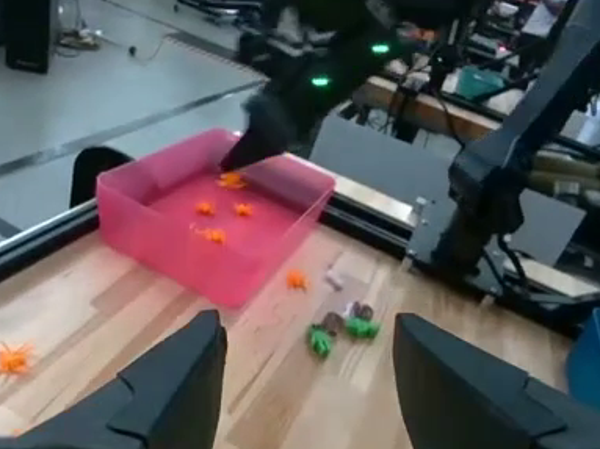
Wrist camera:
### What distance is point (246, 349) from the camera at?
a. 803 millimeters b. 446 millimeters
b.

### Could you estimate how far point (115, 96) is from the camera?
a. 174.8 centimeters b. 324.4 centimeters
b.

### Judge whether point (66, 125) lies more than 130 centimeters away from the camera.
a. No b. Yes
b.

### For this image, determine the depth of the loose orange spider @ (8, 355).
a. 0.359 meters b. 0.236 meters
a.

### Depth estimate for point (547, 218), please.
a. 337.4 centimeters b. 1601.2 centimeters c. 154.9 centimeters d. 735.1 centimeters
c.

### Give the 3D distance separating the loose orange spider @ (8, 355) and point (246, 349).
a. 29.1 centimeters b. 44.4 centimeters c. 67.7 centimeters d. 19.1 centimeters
d.

